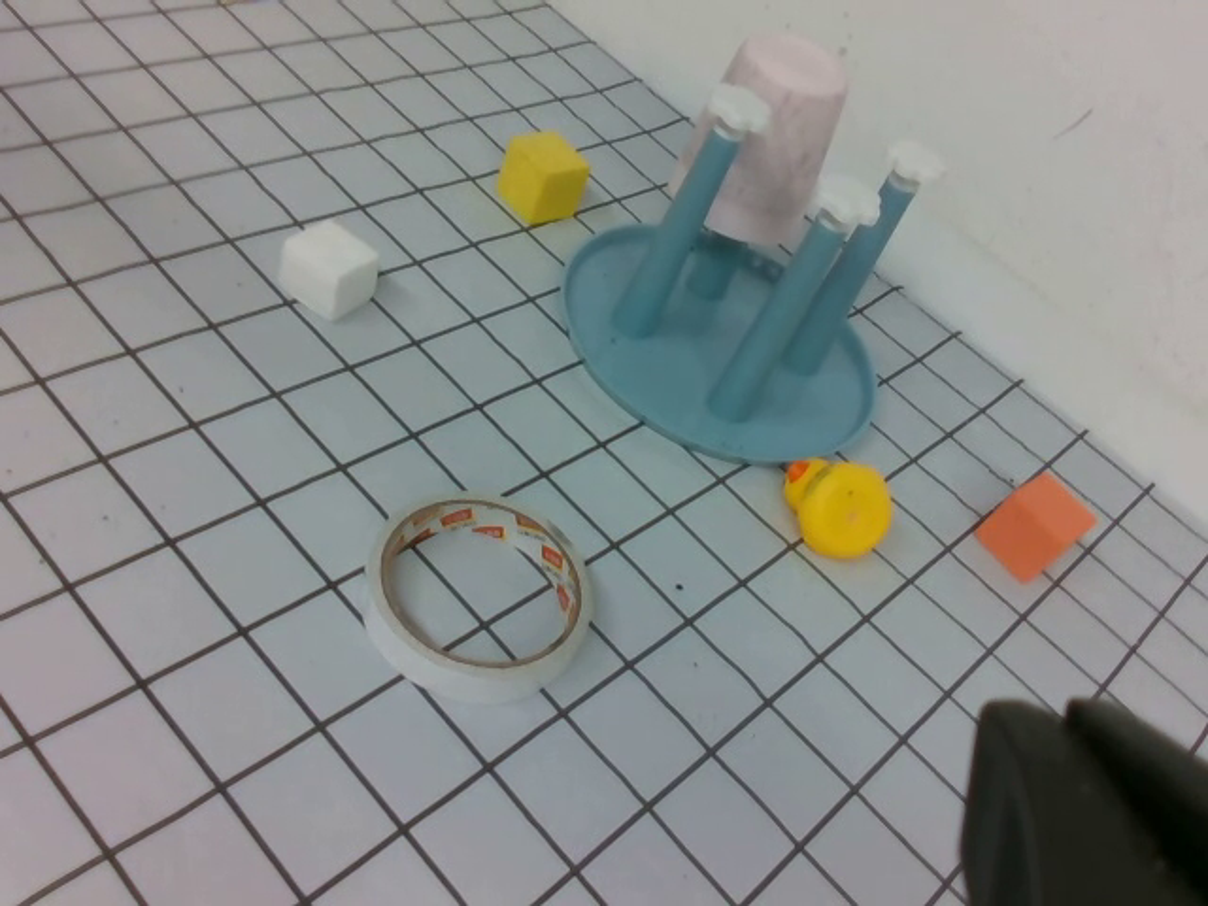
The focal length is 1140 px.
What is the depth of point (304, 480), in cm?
48.9
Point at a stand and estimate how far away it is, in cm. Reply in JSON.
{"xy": [727, 369], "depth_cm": 58.6}
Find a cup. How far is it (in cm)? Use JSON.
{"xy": [778, 138], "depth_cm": 55.3}
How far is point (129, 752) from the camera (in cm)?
38.6
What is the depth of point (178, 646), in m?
0.42
